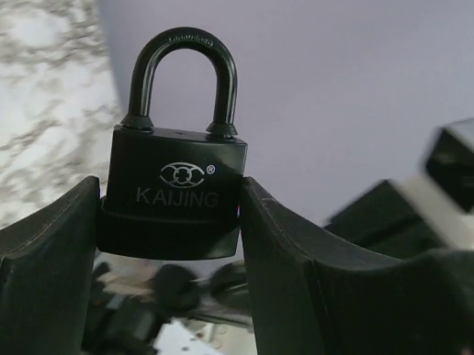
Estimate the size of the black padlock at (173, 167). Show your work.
Physical size ≈ 8.5 cm
Endpoints: (164, 259), (187, 27)
Apparent size = √((187 - 164)² + (259 - 27)²) = 233 px
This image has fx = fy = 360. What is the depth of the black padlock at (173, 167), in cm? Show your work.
Distance = focal length × physical size / apparent size = 360 × 8.5 / 233 = 13.1 cm
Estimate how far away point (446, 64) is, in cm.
47.3
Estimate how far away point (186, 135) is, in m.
0.137
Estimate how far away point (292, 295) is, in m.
0.069
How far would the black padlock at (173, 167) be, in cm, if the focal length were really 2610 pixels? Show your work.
Distance = focal length × physical size / apparent size = 2610 × 8.5 / 233 = 95.2 cm
